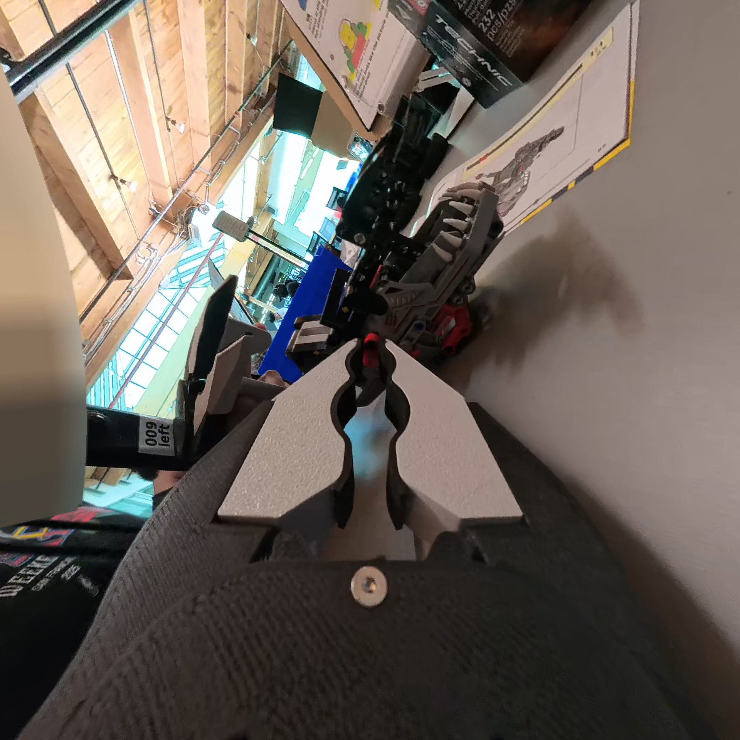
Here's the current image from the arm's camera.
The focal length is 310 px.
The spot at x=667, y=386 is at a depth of eight centimetres.
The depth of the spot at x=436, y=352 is nineteen centimetres.
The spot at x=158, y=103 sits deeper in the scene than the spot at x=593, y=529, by four hundred two centimetres.
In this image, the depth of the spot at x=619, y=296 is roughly eleven centimetres.
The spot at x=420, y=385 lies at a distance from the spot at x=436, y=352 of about ten centimetres.
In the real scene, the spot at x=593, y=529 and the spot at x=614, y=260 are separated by ten centimetres, point to point.
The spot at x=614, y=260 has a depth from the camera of twelve centimetres.
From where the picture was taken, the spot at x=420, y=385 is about ten centimetres away.
